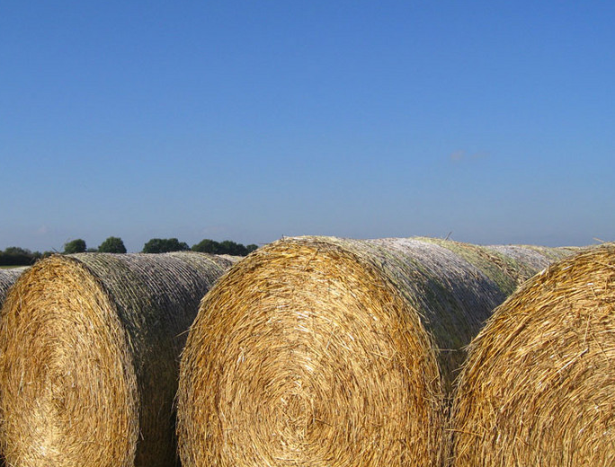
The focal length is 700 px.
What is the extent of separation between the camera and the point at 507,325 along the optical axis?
363 centimetres

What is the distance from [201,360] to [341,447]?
3.97ft

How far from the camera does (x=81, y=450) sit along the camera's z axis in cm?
528

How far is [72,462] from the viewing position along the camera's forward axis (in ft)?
17.5

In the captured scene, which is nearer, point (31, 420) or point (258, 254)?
point (258, 254)

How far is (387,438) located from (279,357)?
894 millimetres

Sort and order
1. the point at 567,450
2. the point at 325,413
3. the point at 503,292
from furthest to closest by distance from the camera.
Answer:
the point at 503,292, the point at 325,413, the point at 567,450

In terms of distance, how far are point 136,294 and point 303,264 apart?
1.56 m

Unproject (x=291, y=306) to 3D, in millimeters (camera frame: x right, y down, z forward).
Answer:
(-101, 465, 4408)

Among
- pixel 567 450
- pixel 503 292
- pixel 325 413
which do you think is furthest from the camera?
pixel 503 292

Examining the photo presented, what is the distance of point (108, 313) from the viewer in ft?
16.5

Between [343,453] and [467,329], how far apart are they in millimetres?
1048

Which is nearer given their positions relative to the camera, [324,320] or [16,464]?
[324,320]

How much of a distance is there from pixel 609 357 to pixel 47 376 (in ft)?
13.9

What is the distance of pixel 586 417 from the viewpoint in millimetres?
3372

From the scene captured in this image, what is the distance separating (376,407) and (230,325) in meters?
1.21

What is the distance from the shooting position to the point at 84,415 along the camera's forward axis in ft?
17.3

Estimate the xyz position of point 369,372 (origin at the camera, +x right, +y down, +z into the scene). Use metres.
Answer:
(0.36, 0.80, 4.02)

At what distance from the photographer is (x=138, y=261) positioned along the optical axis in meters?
5.65

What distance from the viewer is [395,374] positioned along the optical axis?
391 centimetres

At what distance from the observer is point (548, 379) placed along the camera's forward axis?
348 cm

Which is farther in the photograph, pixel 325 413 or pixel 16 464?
pixel 16 464

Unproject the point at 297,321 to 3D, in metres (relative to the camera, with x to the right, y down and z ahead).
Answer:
(-0.07, 0.55, 4.39)
